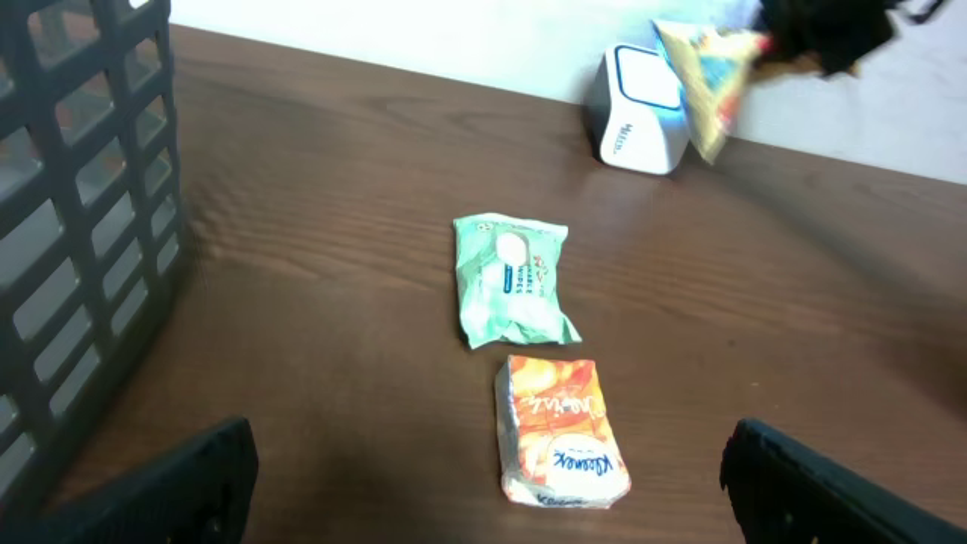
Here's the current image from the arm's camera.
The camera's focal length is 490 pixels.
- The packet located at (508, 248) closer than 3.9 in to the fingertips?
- Nope.
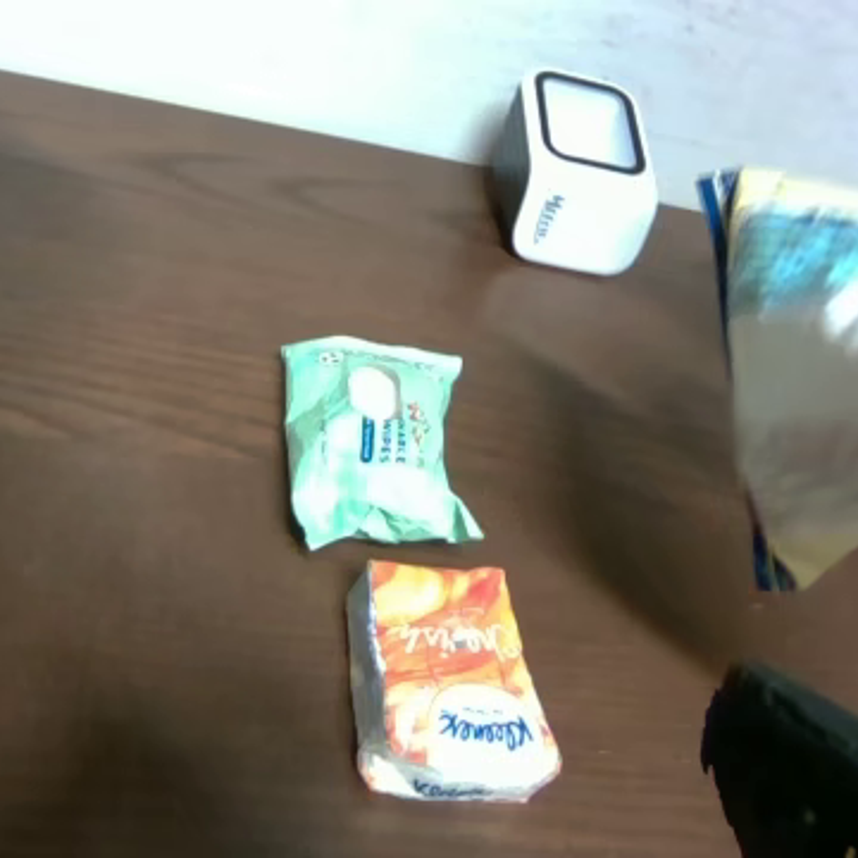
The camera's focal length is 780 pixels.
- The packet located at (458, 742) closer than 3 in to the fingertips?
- Nope.
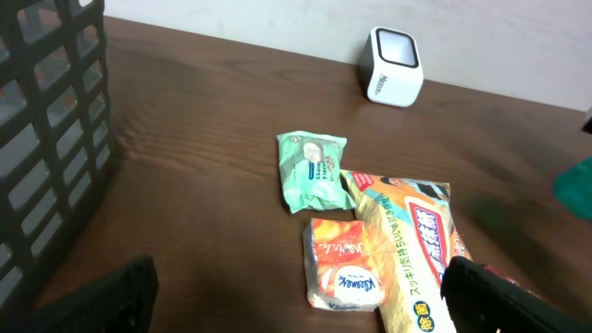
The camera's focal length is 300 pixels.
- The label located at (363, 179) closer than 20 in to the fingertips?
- Yep.
